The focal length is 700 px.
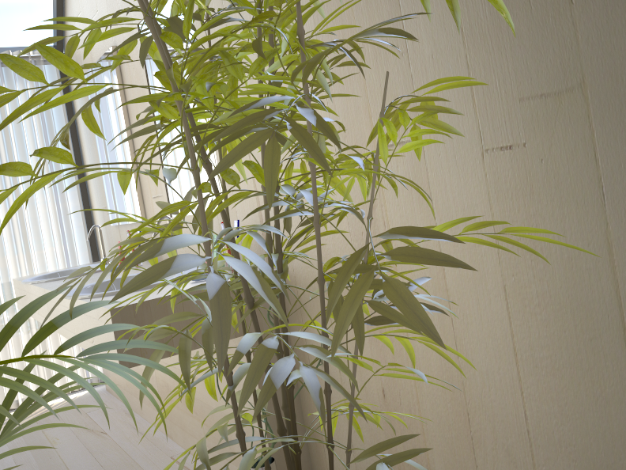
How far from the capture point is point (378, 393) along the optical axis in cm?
186

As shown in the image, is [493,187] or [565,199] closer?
[565,199]

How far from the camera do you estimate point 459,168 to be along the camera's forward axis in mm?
1417

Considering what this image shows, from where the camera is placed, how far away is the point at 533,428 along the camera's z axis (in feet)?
4.52

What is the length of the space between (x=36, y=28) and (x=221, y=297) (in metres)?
0.64

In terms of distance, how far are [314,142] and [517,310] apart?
0.78 meters

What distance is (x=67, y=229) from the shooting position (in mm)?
4363

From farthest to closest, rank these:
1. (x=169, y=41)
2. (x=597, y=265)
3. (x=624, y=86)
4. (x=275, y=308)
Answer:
(x=597, y=265) > (x=624, y=86) > (x=169, y=41) > (x=275, y=308)

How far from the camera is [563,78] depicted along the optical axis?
1.14m

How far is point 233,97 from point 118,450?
8.53ft

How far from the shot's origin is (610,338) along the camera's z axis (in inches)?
46.1

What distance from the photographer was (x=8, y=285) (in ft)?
13.8

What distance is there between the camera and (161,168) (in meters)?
3.13

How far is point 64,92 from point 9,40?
34.1 feet

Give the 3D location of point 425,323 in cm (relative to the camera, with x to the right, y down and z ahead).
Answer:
(12, 9, 73)

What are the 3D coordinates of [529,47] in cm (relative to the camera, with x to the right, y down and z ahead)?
(38, -33, 120)

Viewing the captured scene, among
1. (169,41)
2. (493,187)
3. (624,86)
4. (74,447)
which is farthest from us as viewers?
(74,447)

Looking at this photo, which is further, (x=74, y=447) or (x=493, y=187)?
(x=74, y=447)

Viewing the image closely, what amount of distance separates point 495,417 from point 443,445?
0.74 feet

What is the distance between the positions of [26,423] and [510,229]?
638mm

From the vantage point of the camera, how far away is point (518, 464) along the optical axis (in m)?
1.44

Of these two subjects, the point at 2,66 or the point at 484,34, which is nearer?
the point at 484,34

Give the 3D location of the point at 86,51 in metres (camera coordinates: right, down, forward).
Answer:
(-0.36, -0.30, 1.13)
